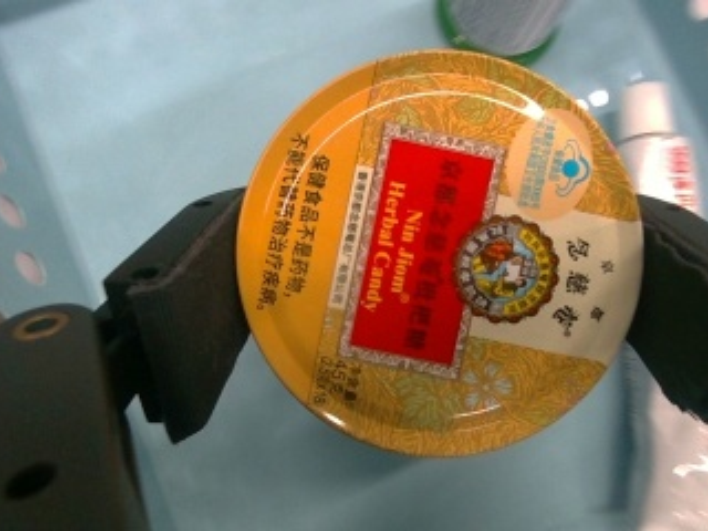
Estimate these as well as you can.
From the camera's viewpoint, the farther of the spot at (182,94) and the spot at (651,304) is the spot at (182,94).
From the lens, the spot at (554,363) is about 0.072 m away.
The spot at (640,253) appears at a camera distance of 0.071 m.
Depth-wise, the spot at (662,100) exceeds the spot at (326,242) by 0.052 m.
